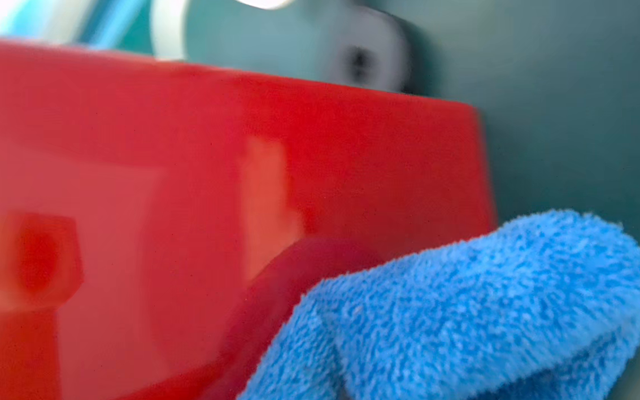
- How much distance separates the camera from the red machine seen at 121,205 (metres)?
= 0.093
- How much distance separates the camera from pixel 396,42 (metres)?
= 0.183
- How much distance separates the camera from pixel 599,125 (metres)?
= 0.131
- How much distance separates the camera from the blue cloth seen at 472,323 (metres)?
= 0.071
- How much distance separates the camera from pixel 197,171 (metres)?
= 0.101
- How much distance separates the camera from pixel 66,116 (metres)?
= 0.089
